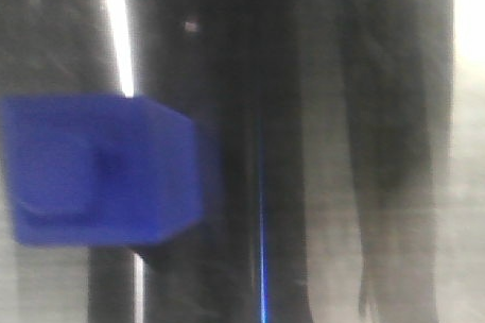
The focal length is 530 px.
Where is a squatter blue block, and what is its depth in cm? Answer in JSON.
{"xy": [104, 171], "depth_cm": 16.6}
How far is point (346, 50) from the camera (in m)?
0.231
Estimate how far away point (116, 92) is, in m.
0.232
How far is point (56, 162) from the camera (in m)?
0.158
